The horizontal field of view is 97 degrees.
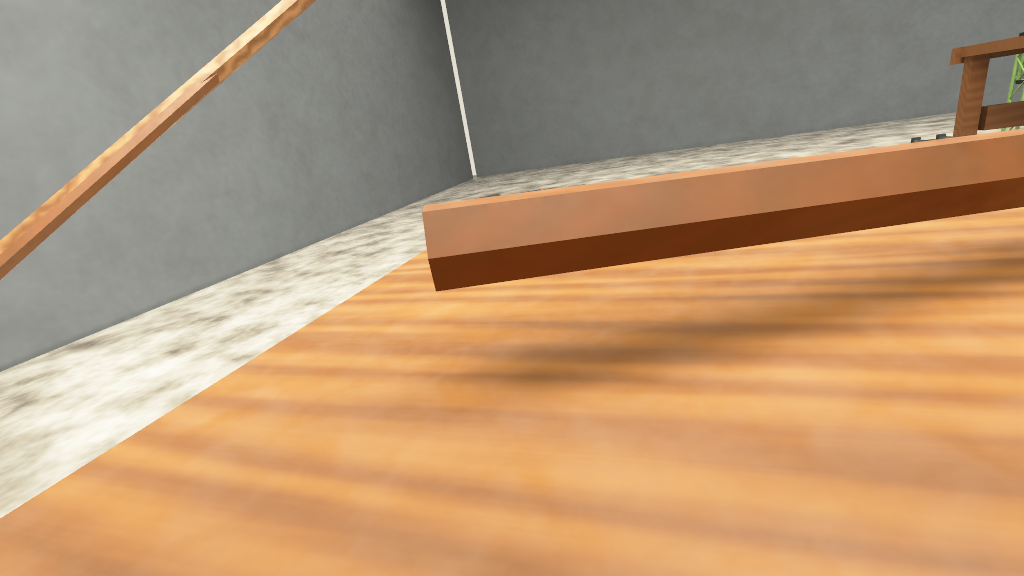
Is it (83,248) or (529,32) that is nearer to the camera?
(83,248)

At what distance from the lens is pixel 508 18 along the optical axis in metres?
8.043

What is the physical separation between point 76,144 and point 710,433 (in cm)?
409.6

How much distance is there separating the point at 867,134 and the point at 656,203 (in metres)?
7.604

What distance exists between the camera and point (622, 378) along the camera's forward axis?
1.102 ft

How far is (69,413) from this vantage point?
1.906 meters

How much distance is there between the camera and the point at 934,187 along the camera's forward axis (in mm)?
349

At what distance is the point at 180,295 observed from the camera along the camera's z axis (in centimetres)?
351.6

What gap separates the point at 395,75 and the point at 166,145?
12.465 ft

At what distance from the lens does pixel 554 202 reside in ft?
1.083

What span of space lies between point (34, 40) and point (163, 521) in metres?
4.025

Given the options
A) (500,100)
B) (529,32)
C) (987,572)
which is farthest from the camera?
(500,100)

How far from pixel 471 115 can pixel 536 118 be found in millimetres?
1309

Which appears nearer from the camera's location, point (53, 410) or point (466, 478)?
point (466, 478)

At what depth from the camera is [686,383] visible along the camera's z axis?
12.49 inches

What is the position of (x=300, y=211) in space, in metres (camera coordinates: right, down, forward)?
(-2.206, -0.798, 4.720)

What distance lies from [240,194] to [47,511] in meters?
4.432

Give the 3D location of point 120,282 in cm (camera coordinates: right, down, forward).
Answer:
(-271.0, -3.8, 313.3)

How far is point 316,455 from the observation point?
0.307m

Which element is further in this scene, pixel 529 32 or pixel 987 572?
pixel 529 32

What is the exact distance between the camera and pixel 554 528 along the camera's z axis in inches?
8.73

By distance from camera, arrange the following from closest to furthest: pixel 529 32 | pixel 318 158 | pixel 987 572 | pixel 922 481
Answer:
1. pixel 987 572
2. pixel 922 481
3. pixel 318 158
4. pixel 529 32

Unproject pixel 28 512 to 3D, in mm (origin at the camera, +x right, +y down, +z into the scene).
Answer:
(-319, 148, 299)
